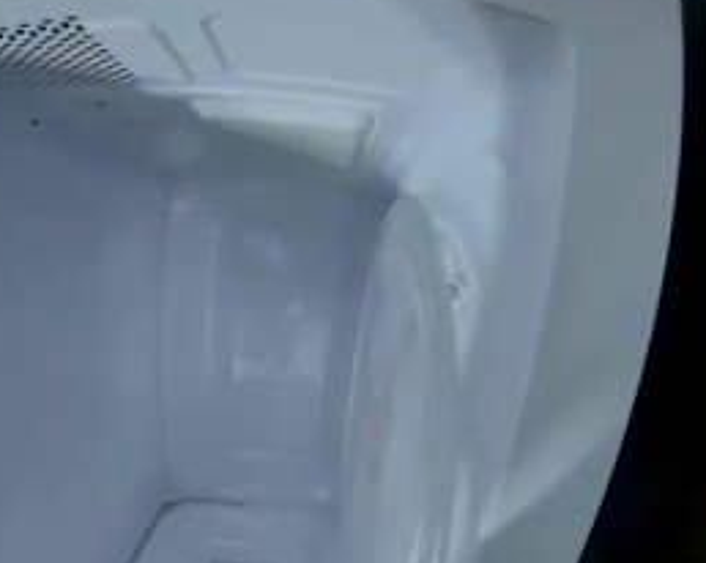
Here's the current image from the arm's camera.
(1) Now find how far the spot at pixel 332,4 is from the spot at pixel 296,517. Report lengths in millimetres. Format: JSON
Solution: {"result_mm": 370}
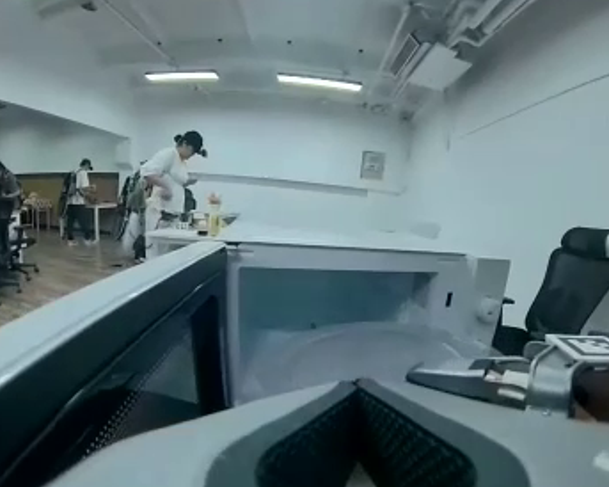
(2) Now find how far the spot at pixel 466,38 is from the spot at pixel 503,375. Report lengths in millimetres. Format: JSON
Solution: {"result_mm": 3100}
